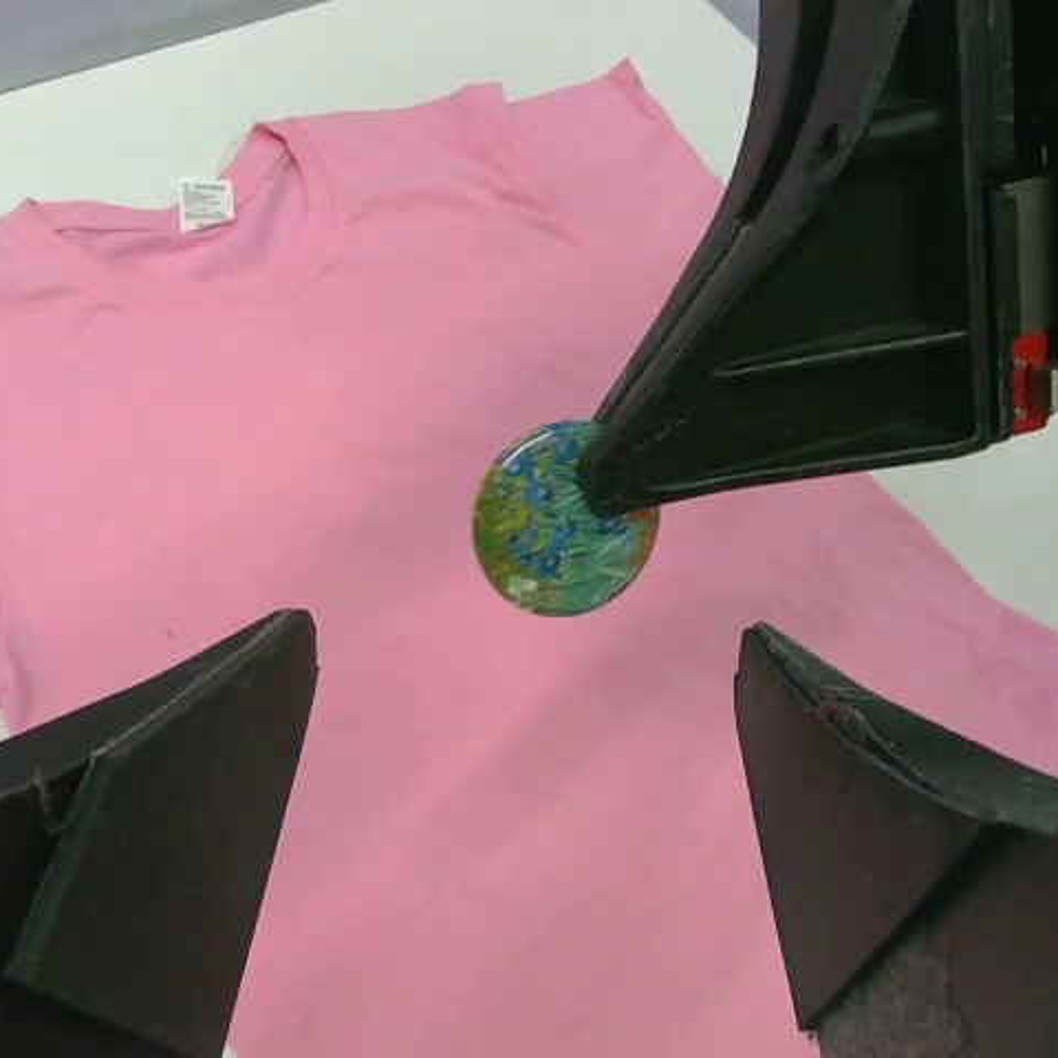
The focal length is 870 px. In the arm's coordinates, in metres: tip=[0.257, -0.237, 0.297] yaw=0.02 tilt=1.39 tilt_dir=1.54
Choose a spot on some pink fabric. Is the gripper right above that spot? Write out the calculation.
Pink fabric: pixel (137, 435)
Spot straight below the gripper: (381, 859)
Offset right in the image: about -0.146 m
Offset up in the image: about 0.196 m
Image right, in the arm's axes = (cos(yaw), sin(yaw)) = (cos(0.02), sin(0.02)) = (1.000, 0.020)
Image up, in the arm's axes = (-sin(yaw), cos(yaw)) = (-0.020, 1.000)
Move = offset right * image right + offset up * image up = -0.146 * (1.000, 0.020) + 0.196 * (-0.020, 1.000) = (-0.150, 0.193) m
Goal = tip + move = (0.257, -0.237) + (-0.150, 0.193) = (0.107, -0.044) m
Length of the move = sqrt((-0.150)^2 + 0.193^2) = 0.244 m
Lined up (within 0.02 m)? 0.244 >= 0.02, so no
